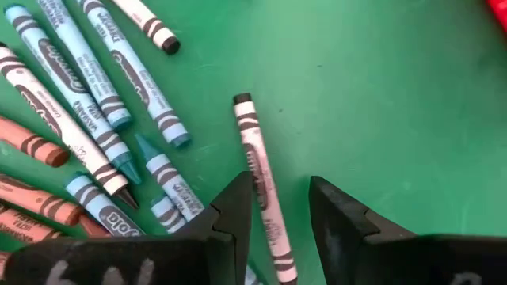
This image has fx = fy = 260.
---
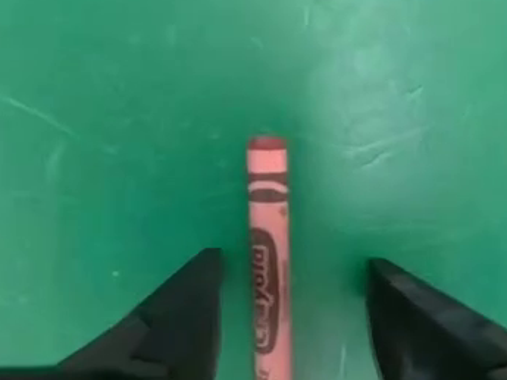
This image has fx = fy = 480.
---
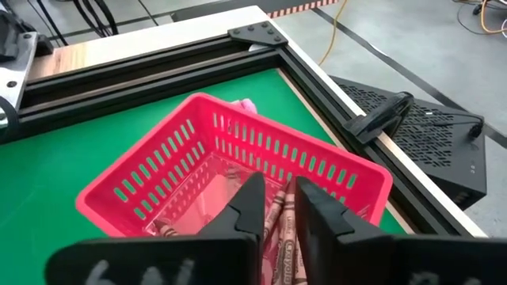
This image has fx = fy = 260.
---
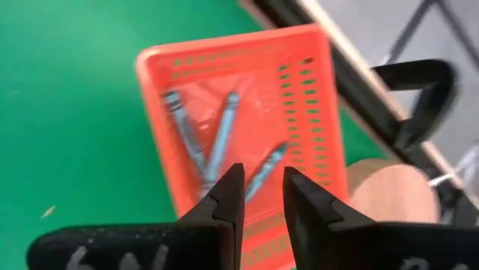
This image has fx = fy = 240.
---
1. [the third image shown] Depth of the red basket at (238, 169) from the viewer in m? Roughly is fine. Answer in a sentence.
The estimated depth of the red basket at (238, 169) from the camera is 0.22 metres.
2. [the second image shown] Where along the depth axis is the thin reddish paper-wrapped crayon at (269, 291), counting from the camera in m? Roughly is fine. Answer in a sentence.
The picture puts the thin reddish paper-wrapped crayon at (269, 291) at a depth of 0.10 metres.
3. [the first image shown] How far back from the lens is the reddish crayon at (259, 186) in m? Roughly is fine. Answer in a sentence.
Looking through the camera, the reddish crayon at (259, 186) is about 0.11 metres away.
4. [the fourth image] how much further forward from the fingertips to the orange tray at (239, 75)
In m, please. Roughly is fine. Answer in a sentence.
Along where the gripper points, the separation between its tips and the orange tray at (239, 75) is 0.10 metres.
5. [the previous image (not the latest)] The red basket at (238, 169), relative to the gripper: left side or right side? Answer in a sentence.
Compared with the jaws, the red basket at (238, 169) is off to the left.
